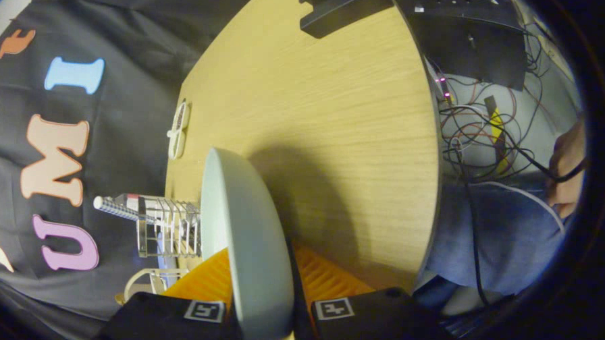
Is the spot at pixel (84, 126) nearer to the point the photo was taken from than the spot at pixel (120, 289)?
Yes

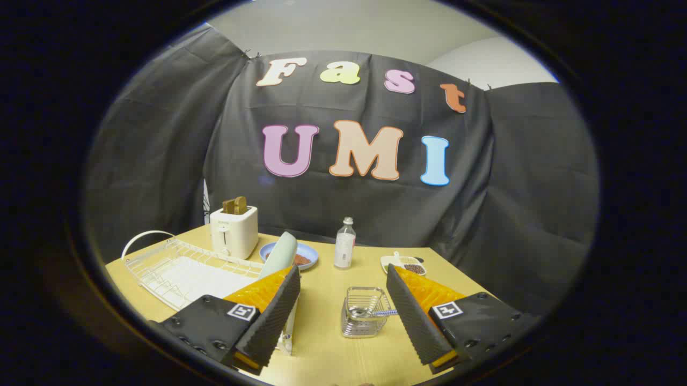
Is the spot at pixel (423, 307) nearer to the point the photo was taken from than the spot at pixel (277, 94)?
Yes

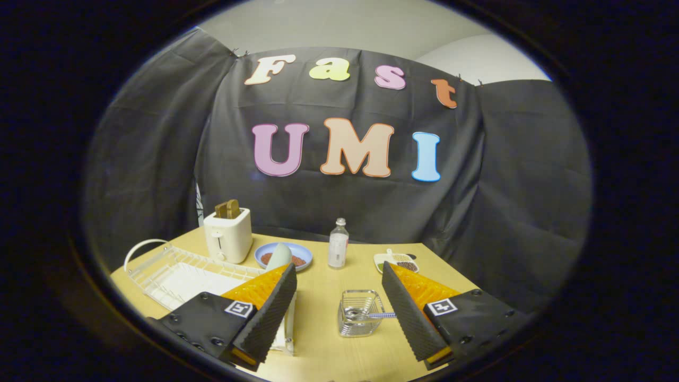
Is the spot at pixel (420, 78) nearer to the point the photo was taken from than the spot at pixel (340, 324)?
No

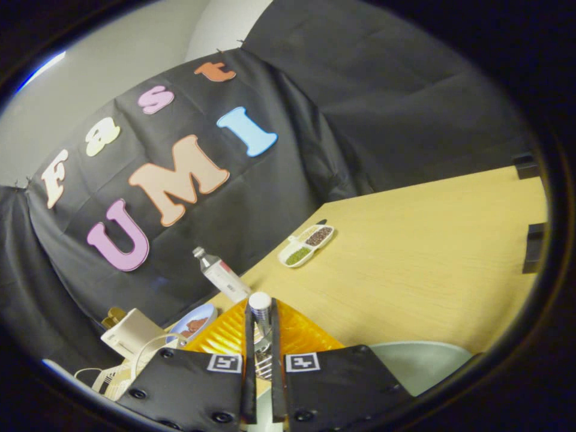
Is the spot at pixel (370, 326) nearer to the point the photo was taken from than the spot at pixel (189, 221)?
Yes

